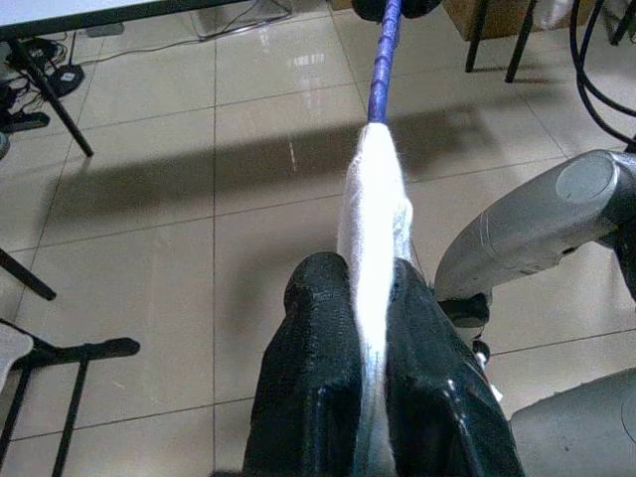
1. Let me know the depth of the surface at (158, 262). Give it in cm. Number only.
110.4
2. is the surface at (601, 391) further away than 20 cm from cam
Return a boolean.
true
3. how far away is the surface at (533, 271) from the camera in this shot
Give it in cm. Number only.
48.3
4. Say whether the surface at (266, 364) sits closer to the lens than the surface at (558, 459) does. Return a boolean.
true
5. I need to know if the surface at (360, 365) is closer than 9 cm to the camera. Return a boolean.
true
6. How far off is the surface at (494, 413) from whoever took this picture? Give it in cm. Number only.
6.0
7. Between the surface at (494, 413) and the surface at (360, 365), how far is it? Give it in cm. Number only.
2.1
